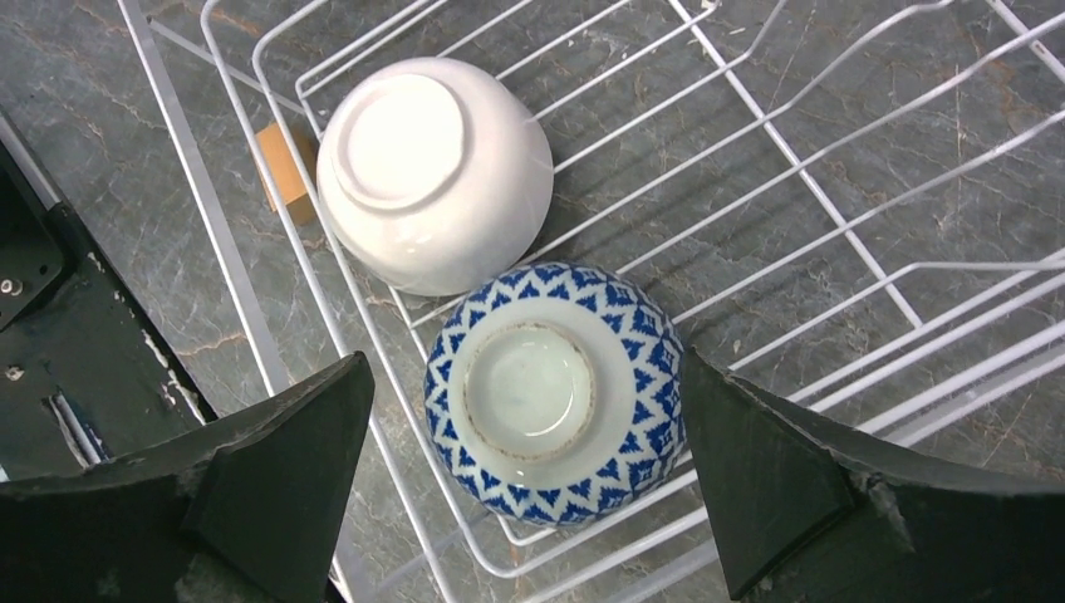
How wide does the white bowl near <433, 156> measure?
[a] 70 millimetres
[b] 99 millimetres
[b]
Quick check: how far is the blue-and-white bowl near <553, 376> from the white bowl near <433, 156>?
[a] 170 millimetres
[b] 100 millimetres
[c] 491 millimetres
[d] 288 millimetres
[b]
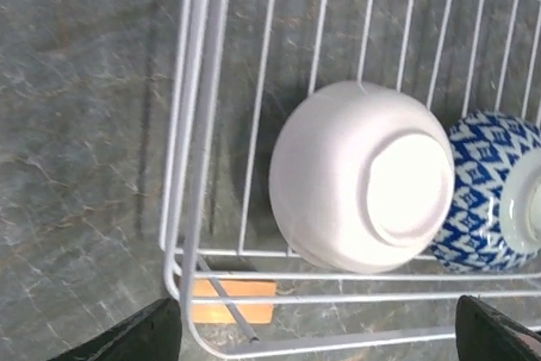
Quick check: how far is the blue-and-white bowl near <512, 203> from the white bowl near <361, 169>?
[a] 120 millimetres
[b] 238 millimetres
[a]
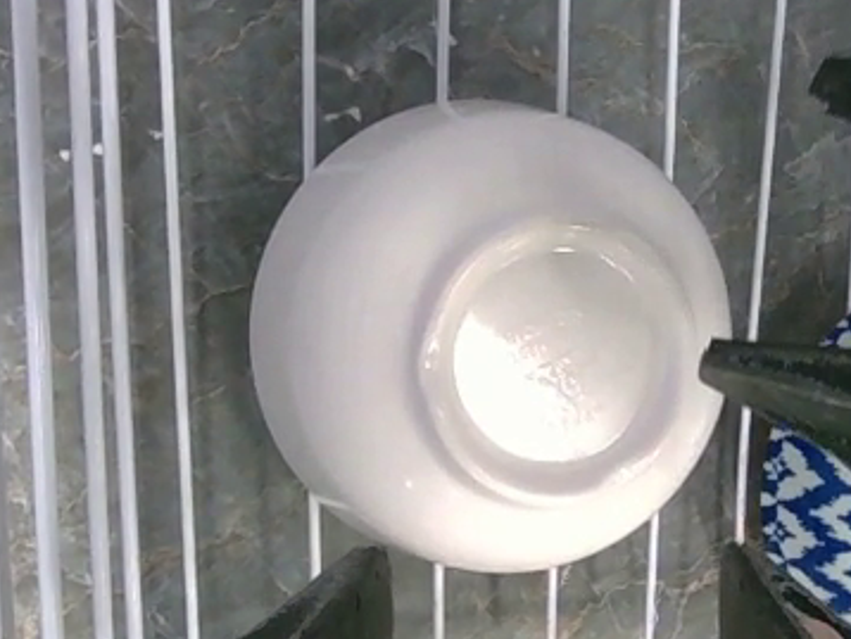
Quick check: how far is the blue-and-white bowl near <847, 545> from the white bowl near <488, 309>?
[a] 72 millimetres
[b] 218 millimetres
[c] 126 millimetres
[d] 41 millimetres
[c]
